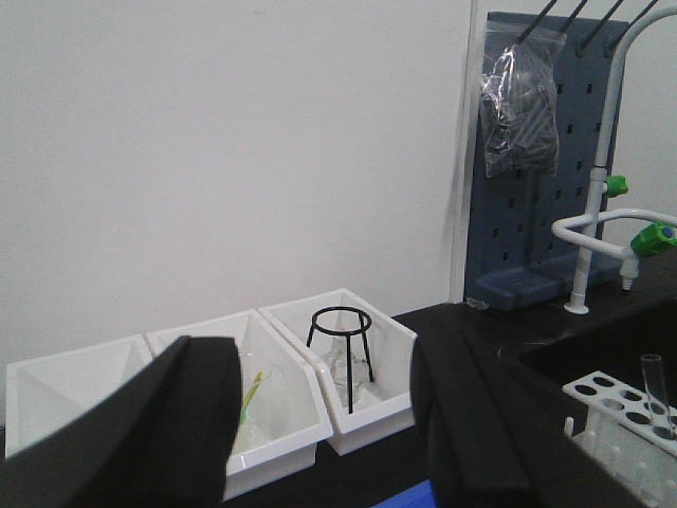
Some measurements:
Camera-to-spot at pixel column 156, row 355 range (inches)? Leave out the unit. 25.4
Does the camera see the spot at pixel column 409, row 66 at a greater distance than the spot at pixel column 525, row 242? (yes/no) No
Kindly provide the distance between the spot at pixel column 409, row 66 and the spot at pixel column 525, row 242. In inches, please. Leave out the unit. 18.0
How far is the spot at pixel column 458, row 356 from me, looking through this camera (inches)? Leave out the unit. 4.2
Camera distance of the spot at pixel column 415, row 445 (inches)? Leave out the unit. 25.4
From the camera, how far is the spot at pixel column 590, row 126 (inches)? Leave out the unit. 42.6
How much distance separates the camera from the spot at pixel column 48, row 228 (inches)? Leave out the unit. 25.9
